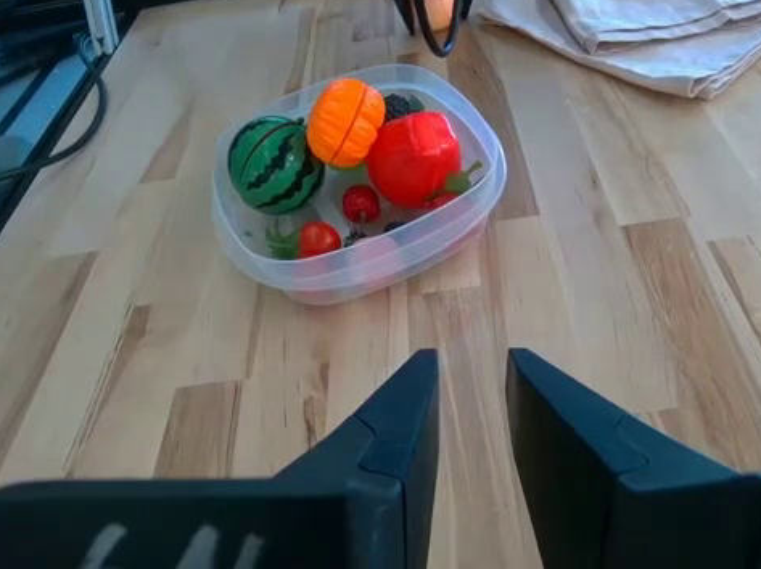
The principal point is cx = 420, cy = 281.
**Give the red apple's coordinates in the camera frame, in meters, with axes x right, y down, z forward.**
[-0.007, -0.071, 0.292]

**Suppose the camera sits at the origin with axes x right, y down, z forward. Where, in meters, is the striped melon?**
[-0.089, -0.070, 0.300]

